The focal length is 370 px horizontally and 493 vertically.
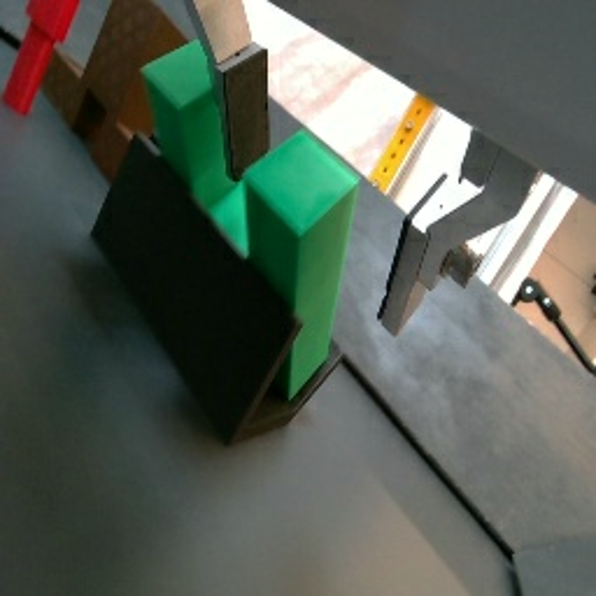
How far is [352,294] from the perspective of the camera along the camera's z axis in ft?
1.340

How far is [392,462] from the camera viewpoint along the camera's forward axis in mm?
270

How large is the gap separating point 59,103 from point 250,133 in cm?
24.9

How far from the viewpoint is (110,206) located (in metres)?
0.189

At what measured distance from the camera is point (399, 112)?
586mm

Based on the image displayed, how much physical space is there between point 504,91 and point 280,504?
12.7cm

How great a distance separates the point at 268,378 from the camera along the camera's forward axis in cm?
14.5

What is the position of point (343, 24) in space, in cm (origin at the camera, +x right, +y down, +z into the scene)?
(1.1, -4.5, 7.9)

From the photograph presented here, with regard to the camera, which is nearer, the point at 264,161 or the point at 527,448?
the point at 264,161

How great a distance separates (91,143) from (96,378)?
0.246 metres

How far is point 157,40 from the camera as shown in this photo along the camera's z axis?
26.6cm

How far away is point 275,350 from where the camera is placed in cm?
14.1

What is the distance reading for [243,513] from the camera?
0.127 metres

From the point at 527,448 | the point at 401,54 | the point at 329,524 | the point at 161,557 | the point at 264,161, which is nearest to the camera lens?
the point at 401,54

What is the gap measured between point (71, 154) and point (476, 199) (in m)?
0.270

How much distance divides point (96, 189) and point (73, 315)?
0.133 metres

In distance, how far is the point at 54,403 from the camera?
105 millimetres

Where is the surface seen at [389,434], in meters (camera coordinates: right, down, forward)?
(0.086, 0.087, 0.315)

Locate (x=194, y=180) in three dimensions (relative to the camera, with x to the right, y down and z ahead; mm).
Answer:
(-45, -42, 170)

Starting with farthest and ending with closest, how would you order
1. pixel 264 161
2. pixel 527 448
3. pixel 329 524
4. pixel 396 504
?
pixel 527 448 → pixel 396 504 → pixel 329 524 → pixel 264 161

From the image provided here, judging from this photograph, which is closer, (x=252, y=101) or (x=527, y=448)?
(x=252, y=101)

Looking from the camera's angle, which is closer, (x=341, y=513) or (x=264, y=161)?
(x=264, y=161)
